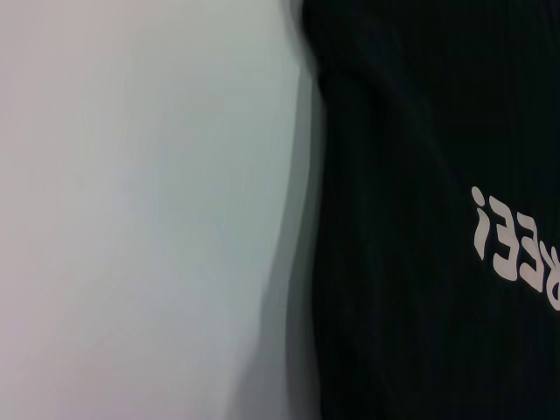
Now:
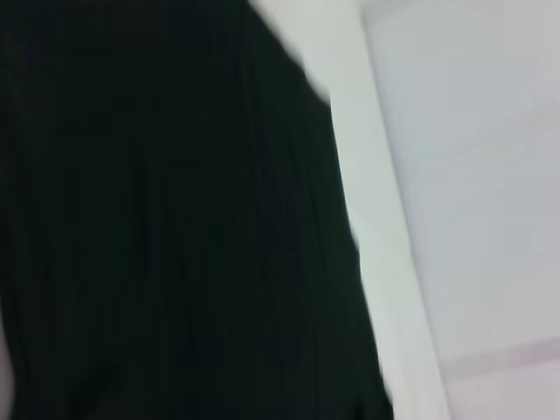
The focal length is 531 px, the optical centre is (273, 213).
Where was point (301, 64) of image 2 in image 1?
out of view
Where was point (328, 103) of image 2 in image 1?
out of view
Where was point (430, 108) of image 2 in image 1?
out of view
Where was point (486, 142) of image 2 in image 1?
out of view
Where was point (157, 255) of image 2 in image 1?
[434, 201]
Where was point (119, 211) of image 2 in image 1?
[400, 152]
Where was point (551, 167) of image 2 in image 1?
out of view
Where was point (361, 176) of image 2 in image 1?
out of view
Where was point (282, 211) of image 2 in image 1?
[551, 160]
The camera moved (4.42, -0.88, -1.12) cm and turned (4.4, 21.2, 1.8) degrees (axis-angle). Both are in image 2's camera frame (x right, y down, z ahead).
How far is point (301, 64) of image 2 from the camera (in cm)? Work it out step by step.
Match in image 1: out of view, so can't triangulate
Depth by eye ≈ 71.4 cm
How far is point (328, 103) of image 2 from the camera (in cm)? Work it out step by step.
Match in image 1: out of view, so can't triangulate
Depth by eye ≈ 78.1 cm
